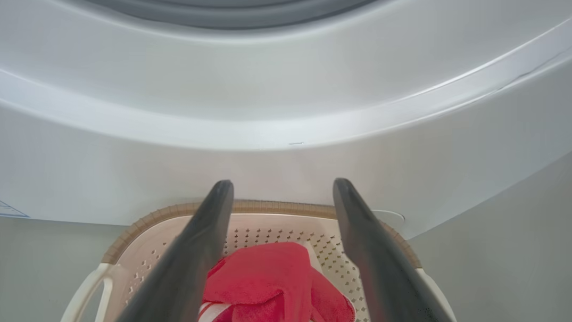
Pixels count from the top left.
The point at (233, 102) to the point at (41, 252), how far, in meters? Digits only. 0.344
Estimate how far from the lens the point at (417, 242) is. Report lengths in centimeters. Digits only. 46.4
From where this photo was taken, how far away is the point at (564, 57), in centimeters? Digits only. 14.3
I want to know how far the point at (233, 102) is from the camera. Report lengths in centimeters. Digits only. 20.5
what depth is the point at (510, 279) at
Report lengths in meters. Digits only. 0.480
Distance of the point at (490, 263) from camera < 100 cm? yes
